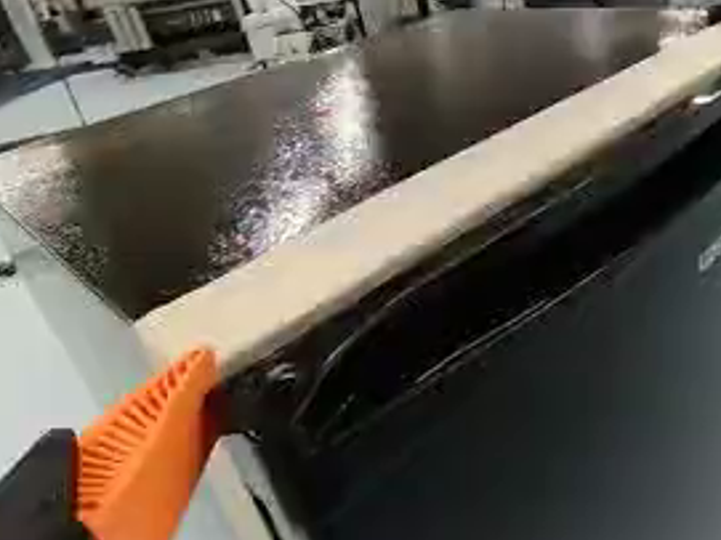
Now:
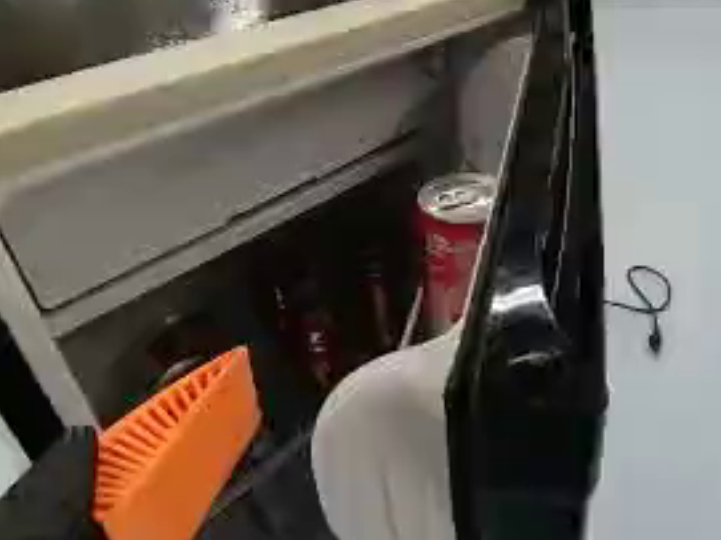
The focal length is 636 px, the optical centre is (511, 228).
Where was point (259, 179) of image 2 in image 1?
hidden
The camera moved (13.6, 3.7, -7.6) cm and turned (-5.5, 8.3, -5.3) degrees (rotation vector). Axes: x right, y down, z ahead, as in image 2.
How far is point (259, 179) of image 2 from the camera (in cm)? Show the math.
In image 1: hidden, so can't triangulate
Depth by eye ≈ 47.6 cm
